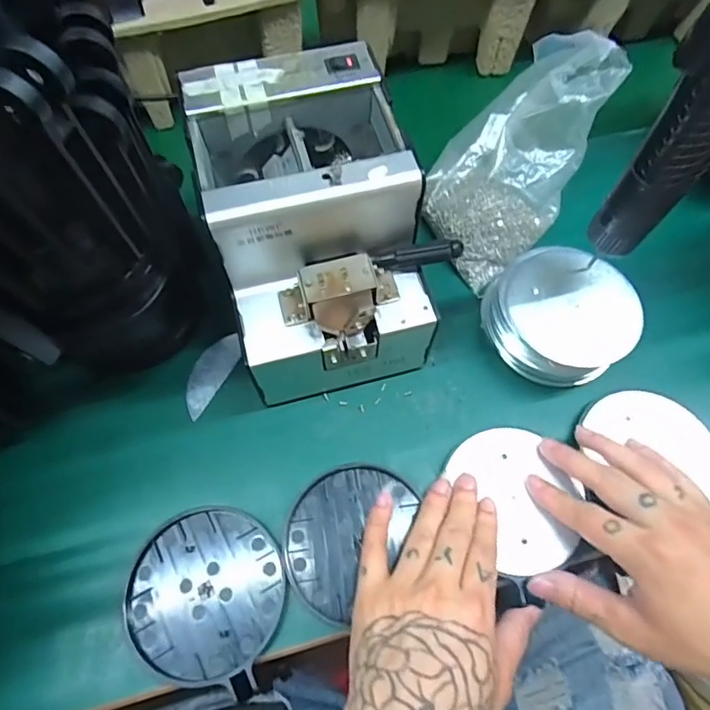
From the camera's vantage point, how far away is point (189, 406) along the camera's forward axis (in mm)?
368

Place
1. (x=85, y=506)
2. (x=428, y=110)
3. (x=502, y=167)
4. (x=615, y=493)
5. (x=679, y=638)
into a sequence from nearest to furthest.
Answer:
(x=679, y=638)
(x=615, y=493)
(x=85, y=506)
(x=502, y=167)
(x=428, y=110)

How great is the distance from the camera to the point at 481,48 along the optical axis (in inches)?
20.65

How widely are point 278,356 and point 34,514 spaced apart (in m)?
0.203

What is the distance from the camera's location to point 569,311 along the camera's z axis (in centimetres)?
35.4

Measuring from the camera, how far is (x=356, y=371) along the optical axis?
35.5cm

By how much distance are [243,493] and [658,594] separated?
0.257 m

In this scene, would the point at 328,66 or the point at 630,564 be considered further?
the point at 328,66

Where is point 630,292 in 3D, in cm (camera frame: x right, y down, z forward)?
(19.7, -4.5, 35.4)

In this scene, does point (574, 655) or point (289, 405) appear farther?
point (574, 655)

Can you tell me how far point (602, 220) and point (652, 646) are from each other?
0.813 ft

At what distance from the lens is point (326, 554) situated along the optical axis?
331 millimetres

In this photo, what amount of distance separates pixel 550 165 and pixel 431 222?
10.3 centimetres

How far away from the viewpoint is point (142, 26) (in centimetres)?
41.7

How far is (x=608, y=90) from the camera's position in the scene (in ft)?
1.201

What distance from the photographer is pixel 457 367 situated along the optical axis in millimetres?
387

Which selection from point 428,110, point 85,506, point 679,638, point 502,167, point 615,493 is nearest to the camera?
point 679,638

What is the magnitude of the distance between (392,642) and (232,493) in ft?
0.484

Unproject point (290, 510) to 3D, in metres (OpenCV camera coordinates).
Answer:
(-0.045, 0.107, 0.341)

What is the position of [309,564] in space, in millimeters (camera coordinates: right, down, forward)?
(-30, 138, 327)

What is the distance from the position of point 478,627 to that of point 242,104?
1.057 ft

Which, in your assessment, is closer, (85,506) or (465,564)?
(465,564)

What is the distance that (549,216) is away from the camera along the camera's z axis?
426mm
